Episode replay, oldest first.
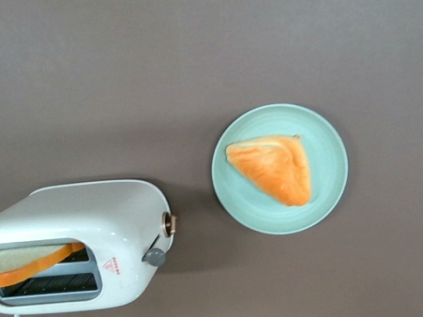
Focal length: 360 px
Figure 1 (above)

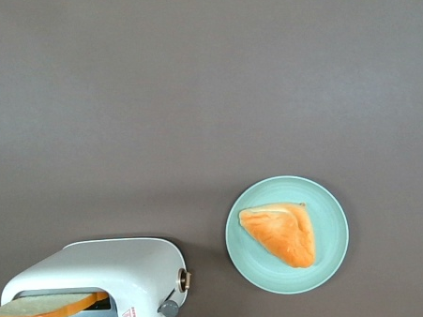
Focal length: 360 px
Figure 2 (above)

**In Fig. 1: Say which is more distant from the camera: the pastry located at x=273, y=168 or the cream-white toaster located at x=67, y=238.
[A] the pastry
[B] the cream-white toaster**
A

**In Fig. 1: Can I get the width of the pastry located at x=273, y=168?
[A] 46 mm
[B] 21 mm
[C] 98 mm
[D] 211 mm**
C

